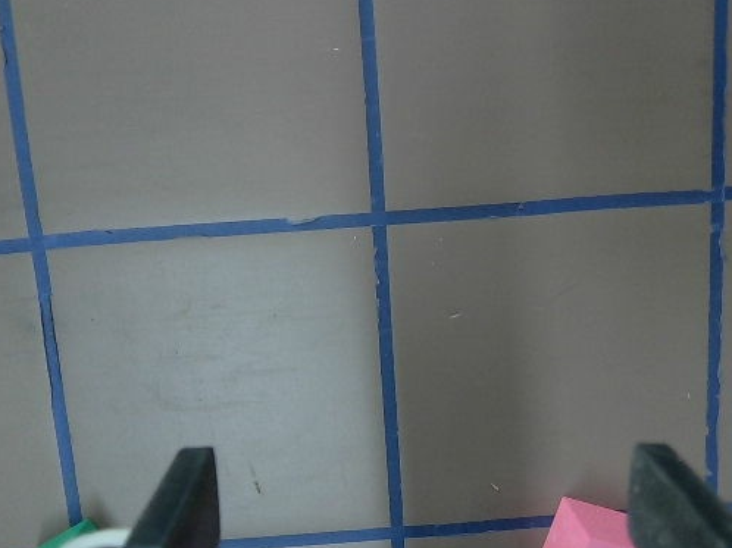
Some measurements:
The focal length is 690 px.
Not the pixel distance, the real one: how far is pixel column 629, row 100 from pixel column 332, row 13?
[A] 33.5 centimetres
[B] 20.9 centimetres
Answer: B
Find the distance between pixel column 113, row 450 and the camera.
[A] 24.6 centimetres
[B] 12.1 centimetres
[C] 49.8 centimetres
[D] 6.0 centimetres
Answer: C
What is the distance between pixel column 313, row 437 and pixel column 249, row 456, measured point to point?
[A] 4.9 centimetres
[B] 7.2 centimetres
[C] 3.4 centimetres
Answer: A
Guess how far pixel column 249, row 456 is from the lens.
[A] 50.0 centimetres
[B] 11.1 centimetres
[C] 23.6 centimetres
[D] 5.3 centimetres
Answer: A
